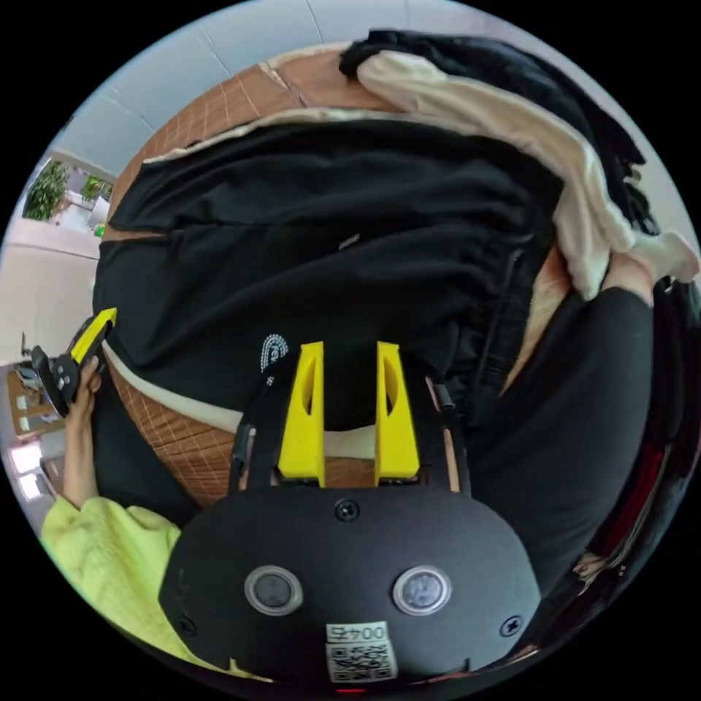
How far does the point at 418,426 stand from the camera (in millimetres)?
73

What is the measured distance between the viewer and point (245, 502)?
4.4 centimetres

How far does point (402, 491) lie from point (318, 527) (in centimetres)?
2.4

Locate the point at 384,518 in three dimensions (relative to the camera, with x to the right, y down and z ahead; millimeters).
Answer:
(8, 41, 42)

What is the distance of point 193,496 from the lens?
280mm

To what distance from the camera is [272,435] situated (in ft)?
0.229

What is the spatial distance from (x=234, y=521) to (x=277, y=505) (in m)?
0.014

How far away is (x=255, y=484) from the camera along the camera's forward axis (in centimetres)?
5.5

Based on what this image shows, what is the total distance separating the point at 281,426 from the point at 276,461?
0.048 ft

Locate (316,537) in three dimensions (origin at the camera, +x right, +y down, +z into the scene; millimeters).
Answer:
(-9, 45, 39)

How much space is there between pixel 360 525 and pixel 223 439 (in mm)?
257

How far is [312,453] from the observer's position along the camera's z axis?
0.213ft

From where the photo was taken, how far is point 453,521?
0.130ft

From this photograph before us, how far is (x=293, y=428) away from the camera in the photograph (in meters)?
0.072

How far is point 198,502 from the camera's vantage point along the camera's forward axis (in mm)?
280

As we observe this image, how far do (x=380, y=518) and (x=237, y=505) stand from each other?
40mm

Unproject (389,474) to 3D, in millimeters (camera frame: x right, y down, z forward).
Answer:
(12, 38, 60)
